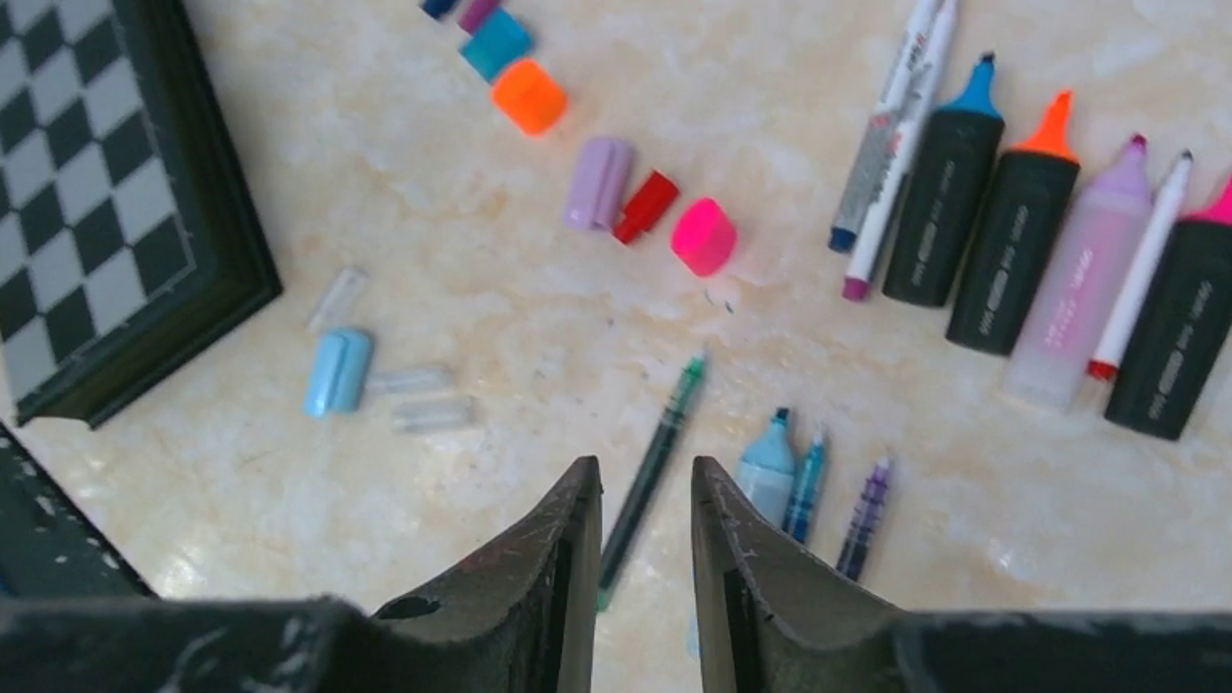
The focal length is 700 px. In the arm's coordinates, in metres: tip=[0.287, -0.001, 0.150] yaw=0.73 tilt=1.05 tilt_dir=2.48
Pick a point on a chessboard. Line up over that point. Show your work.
Chessboard: pixel (126, 260)
Where the gripper would land: (756, 481)
Gap right in the image ≈ -0.326 m
Gap up in the image ≈ 0.114 m
Image right, in the arm's axes = (cos(yaw), sin(yaw)) = (cos(0.73), sin(0.73)) = (0.745, 0.667)
Image up, in the arm's axes = (-sin(yaw), cos(yaw)) = (-0.667, 0.745)
Move = gap right × image right + gap up × image up = -0.326 × (0.745, 0.667) + 0.114 × (-0.667, 0.745) = (-0.319, -0.133) m
Target = tip + move = (0.287, -0.001) + (-0.319, -0.133) = (-0.032, -0.134) m
Length of the move = √((-0.319)² + (-0.133)²) = 0.346 m
Lined up to begin with (within 0.02 m)? 0.346 ≥ 0.02, so no
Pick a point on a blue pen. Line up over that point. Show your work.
Blue pen: pixel (814, 463)
Where the gripper would land: (756, 481)
Gap right in the image ≈ 0.024 m
Gap up in the image ≈ 0.007 m
Image right, in the arm's axes = (cos(yaw), sin(yaw)) = (cos(0.73), sin(0.73)) = (0.745, 0.667)
Image up, in the arm's axes = (-sin(yaw), cos(yaw)) = (-0.667, 0.745)
Move = gap right × image right + gap up × image up = 0.024 × (0.745, 0.667) + 0.007 × (-0.667, 0.745) = (0.013, 0.021) m
Target = tip + move = (0.287, -0.001) + (0.013, 0.021) = (0.300, 0.020) m
Length of the move = √(0.013² + 0.021²) = 0.025 m
Lined up to begin with (within 0.02 m)? 0.025 ≥ 0.02, so no
